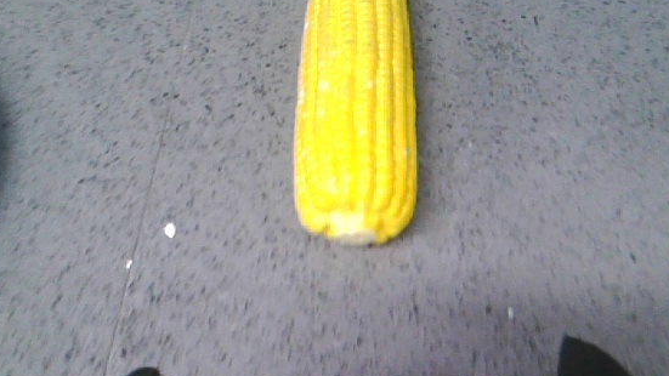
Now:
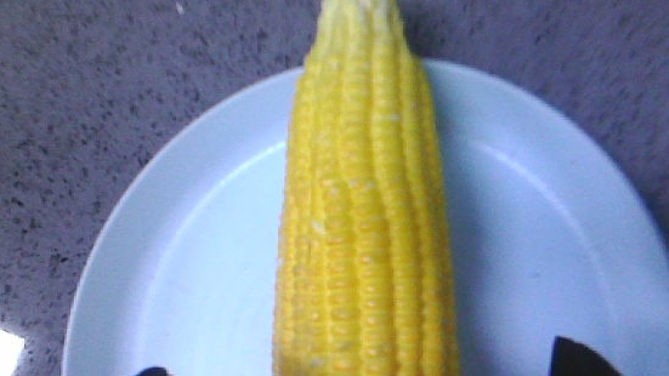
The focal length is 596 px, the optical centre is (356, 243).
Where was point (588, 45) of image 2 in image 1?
out of view
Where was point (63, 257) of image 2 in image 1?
out of view
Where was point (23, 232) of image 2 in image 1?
out of view
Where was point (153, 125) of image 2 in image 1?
out of view
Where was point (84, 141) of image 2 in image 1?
out of view
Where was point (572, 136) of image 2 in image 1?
out of view
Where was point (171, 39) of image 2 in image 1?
out of view
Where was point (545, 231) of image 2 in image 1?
out of view
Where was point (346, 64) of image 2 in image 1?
out of view
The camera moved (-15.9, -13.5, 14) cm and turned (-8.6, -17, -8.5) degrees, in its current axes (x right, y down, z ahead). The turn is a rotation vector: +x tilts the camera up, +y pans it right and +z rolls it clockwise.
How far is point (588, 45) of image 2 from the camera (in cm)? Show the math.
Same point in image 1: out of view, so can't triangulate
Estimated depth: about 19.2 cm
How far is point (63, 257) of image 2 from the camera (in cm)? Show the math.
Same point in image 1: out of view, so can't triangulate
Estimated depth: about 22.3 cm
